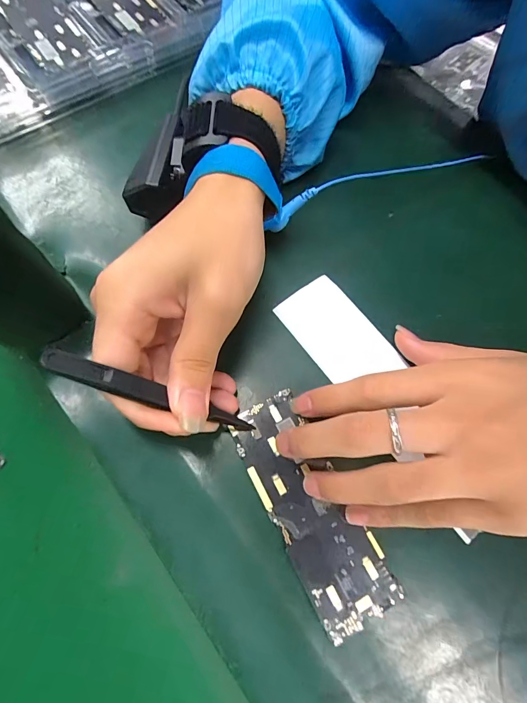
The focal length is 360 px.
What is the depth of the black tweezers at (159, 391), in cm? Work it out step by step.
Edge pixels: (40, 356), (254, 429)
Physical size across the view ≈ 11.2 cm
Size in the image = √((254 - 40)² + (429 - 356)²) = 226 px
Depth = focal length × physical size / size in the image = 360 × 11.2 / 226 = 17.8 cm
